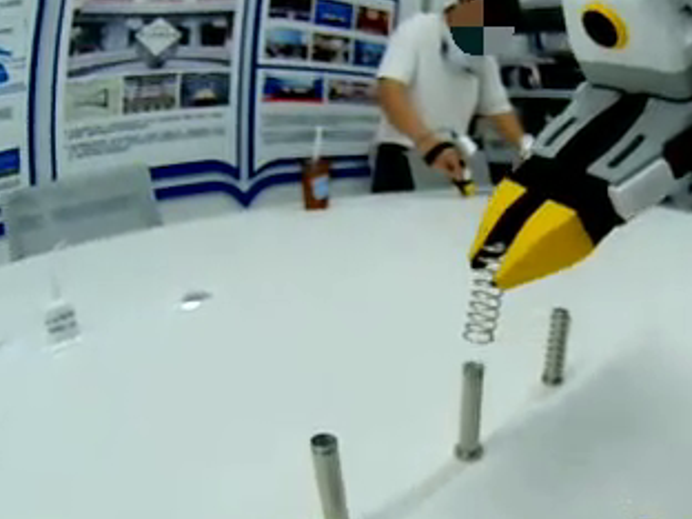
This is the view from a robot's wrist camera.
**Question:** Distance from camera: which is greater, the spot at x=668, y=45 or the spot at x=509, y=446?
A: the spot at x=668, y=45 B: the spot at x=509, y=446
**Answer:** B

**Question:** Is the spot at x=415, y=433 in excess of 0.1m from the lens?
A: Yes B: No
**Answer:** A

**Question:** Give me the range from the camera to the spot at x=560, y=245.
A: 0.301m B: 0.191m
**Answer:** B

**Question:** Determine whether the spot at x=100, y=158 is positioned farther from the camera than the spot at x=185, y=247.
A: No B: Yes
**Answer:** B

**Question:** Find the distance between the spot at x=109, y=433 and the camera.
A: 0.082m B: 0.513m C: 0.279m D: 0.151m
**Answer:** C

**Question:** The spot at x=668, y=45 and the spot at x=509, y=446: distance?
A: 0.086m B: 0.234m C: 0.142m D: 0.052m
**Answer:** B

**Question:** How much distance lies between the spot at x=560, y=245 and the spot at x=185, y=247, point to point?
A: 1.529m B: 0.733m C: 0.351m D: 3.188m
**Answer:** B

